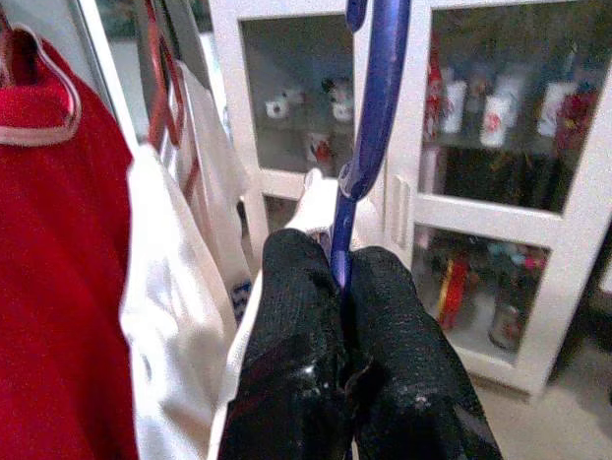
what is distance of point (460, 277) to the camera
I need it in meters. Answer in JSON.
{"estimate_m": 0.865}

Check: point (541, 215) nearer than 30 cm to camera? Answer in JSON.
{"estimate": false}

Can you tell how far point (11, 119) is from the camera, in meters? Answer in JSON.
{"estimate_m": 0.243}

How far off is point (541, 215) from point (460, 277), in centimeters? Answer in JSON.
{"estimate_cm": 23.5}

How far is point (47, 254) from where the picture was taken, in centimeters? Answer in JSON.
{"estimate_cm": 24.6}

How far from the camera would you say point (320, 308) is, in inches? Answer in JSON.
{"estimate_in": 2.6}

